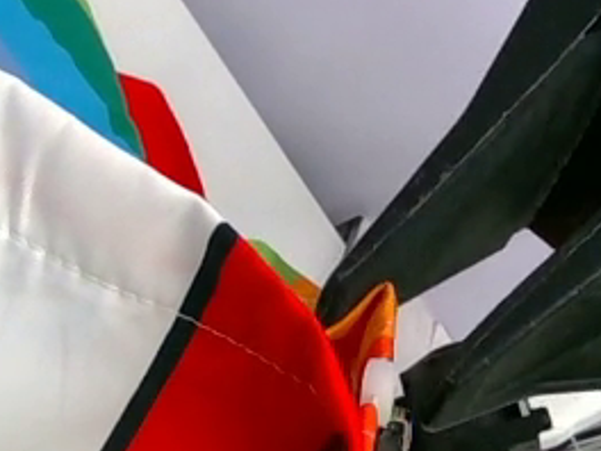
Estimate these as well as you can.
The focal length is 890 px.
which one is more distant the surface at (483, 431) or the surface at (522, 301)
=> the surface at (483, 431)
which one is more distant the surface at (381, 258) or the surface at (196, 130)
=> the surface at (196, 130)
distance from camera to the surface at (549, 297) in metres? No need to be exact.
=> 0.15 m
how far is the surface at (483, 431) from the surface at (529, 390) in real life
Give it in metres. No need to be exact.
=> 0.36 m
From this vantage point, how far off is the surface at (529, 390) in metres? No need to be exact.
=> 0.16 m
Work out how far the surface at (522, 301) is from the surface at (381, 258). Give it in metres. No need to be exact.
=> 0.03 m
